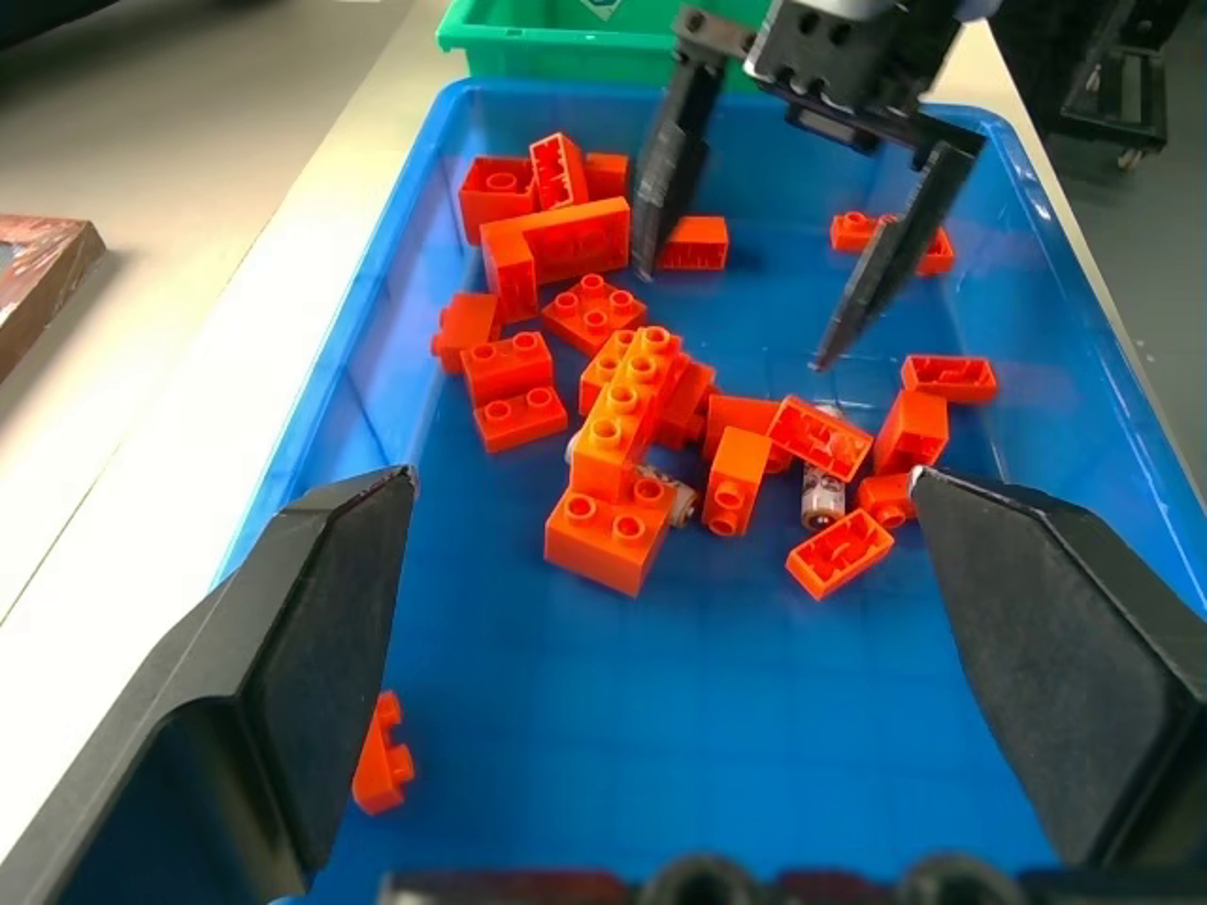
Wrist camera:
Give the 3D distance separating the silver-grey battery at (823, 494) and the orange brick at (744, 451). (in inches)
1.2 in
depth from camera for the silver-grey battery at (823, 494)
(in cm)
23.1 cm
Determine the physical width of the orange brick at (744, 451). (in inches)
0.6 in
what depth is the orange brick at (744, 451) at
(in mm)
221 mm
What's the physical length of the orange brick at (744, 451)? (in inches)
1.3 in
